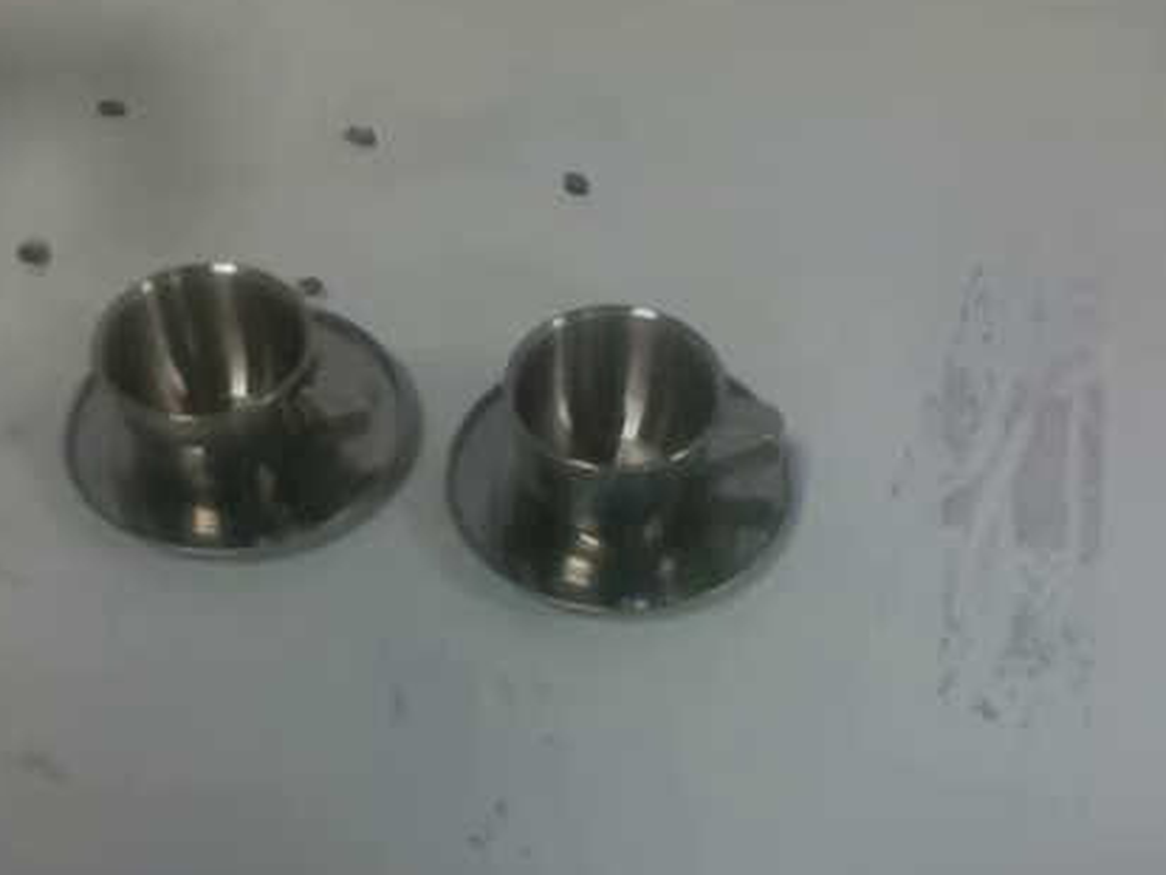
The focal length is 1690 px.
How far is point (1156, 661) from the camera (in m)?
0.434
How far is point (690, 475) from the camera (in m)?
0.432
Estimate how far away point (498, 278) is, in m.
0.520
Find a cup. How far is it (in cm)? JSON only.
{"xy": [625, 416], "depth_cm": 45.4}
